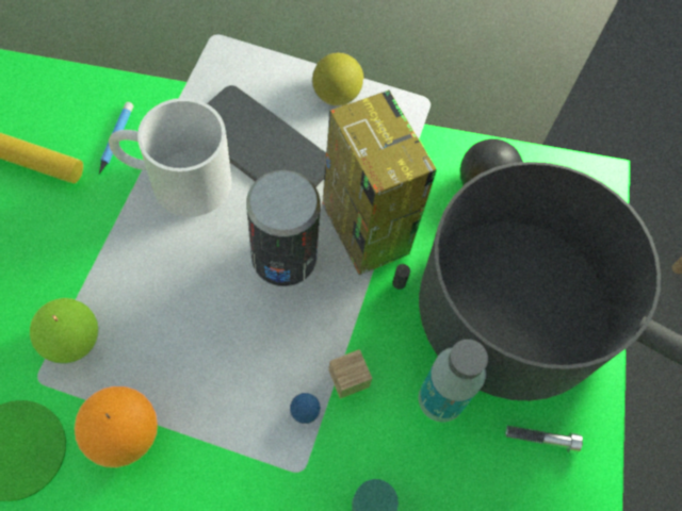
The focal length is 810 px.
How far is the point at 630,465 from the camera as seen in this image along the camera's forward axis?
1.663 m

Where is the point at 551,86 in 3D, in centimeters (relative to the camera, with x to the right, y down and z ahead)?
(33.6, -27.0, 128.8)

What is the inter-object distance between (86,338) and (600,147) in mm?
1572

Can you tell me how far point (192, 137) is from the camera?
84.1 centimetres

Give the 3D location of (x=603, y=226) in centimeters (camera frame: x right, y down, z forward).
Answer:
(25.4, -2.8, 77.9)

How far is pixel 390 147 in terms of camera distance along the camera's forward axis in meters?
0.681

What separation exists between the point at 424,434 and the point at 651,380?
1162 millimetres

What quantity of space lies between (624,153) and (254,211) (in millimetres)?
1518

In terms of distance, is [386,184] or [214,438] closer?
[386,184]

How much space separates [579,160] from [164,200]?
0.450 meters

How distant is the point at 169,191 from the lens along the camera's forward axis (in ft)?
2.583

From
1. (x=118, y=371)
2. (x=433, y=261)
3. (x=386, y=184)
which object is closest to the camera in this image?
(x=386, y=184)

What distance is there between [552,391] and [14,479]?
48.8cm

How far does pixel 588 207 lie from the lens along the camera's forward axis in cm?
77.7

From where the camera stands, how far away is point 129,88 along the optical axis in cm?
89.4

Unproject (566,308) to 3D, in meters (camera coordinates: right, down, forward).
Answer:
(0.226, 0.053, 0.809)

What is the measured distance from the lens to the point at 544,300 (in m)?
0.811

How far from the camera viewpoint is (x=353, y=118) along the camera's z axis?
0.691 metres

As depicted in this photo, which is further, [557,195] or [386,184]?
[557,195]

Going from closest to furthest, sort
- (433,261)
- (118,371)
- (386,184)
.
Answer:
(386,184) < (433,261) < (118,371)

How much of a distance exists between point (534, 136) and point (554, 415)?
2.479ft

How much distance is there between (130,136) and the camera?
0.776 m
